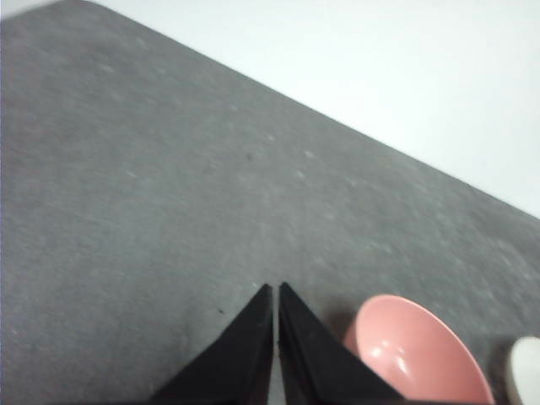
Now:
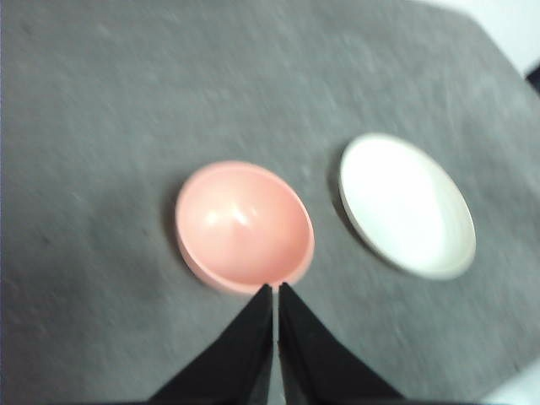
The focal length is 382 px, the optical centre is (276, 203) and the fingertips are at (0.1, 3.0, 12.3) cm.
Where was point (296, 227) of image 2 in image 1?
[467, 385]
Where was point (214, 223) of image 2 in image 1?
[376, 356]
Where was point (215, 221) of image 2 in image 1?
[375, 354]
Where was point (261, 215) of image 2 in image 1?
[425, 364]
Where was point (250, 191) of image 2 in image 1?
[418, 335]
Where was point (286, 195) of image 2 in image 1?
[456, 346]
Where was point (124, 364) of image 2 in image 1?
out of view
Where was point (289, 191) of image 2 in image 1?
[460, 344]
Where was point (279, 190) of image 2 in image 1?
[449, 339]
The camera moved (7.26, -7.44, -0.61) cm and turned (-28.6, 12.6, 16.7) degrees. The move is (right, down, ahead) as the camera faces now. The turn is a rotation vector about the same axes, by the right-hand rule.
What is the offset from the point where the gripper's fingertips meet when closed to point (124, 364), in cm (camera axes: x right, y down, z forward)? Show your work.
Match in image 1: out of view, so can't triangulate
Depth ≈ 27.6 cm
Right of the camera ≈ -10.9 cm
Down from the camera ≈ 11.5 cm
From the fingertips = (right, down, depth) − fingertips = (-10.9, 11.5, 27.6) − (0.1, 3.0, 12.3) = (-11.0, 8.5, 15.3) cm
Is that point where the fingertips would close? no
